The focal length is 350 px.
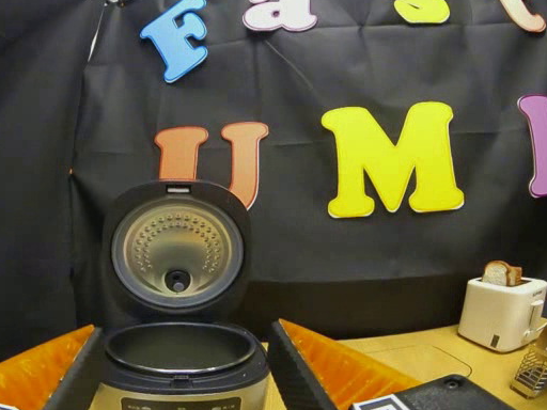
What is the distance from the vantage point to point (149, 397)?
0.853 feet

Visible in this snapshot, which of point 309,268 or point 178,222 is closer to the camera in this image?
point 178,222

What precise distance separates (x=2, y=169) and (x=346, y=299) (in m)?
0.95

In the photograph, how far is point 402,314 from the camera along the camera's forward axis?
0.74 metres

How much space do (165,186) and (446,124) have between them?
670 mm

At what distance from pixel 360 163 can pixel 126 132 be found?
0.67m

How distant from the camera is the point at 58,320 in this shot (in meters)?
0.80

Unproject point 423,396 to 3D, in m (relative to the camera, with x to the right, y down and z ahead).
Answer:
(0.049, 0.064, 0.078)

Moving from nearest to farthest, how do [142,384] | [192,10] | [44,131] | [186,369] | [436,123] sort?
[142,384] < [186,369] < [436,123] < [44,131] < [192,10]

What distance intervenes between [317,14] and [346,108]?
0.36 meters

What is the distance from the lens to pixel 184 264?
1.603ft

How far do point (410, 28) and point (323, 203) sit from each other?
1.988 feet

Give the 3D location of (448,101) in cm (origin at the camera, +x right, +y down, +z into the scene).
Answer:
(45.3, -27.3, 73.2)

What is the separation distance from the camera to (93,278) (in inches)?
34.12

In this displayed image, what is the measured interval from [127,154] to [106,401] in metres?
0.80

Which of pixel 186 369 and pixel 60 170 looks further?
pixel 60 170

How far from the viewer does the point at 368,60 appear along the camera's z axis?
0.79 meters

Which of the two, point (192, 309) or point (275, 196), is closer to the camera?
point (192, 309)

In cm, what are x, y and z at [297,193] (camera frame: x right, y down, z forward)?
(5.8, -2.9, 80.5)

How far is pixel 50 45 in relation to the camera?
2.630 feet

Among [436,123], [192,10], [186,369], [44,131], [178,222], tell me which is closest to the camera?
[186,369]

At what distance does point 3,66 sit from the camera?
25.50 inches

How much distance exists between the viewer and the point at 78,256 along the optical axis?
0.87 m
